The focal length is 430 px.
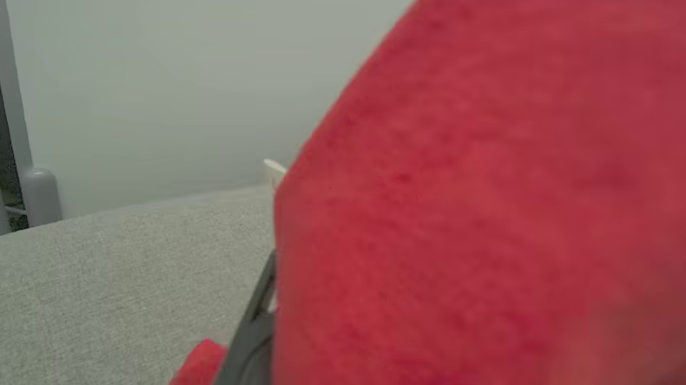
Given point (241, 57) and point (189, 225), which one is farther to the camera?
point (241, 57)

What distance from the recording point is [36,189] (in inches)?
19.72

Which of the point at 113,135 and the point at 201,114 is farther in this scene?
the point at 201,114

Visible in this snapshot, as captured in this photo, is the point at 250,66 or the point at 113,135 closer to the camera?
the point at 113,135

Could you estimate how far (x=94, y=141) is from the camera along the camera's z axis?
20.67 inches

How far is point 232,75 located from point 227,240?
0.368 meters

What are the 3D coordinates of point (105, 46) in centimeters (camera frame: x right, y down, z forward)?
(-27.1, -16.8, 47.9)

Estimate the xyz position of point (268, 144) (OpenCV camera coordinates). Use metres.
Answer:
(-0.123, -0.079, 0.703)

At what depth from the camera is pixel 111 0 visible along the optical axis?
1.513 feet

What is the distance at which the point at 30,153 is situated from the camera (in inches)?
18.94

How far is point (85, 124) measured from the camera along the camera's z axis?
508 mm

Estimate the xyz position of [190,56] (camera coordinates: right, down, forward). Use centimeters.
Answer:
(-19.6, -17.4, 54.8)

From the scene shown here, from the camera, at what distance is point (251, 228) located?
313mm

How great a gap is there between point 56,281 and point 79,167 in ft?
1.149

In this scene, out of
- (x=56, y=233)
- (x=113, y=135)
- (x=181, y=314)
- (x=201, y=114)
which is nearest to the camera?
(x=181, y=314)

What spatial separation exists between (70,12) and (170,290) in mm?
371

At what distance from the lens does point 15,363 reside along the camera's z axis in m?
0.182

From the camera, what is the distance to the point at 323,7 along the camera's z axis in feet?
2.068

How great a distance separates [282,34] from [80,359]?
1.708 feet

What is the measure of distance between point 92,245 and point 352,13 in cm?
52.9

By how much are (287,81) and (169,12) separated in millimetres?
200

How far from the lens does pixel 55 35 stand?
443 mm

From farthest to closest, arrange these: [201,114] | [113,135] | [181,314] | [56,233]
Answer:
[201,114], [113,135], [56,233], [181,314]
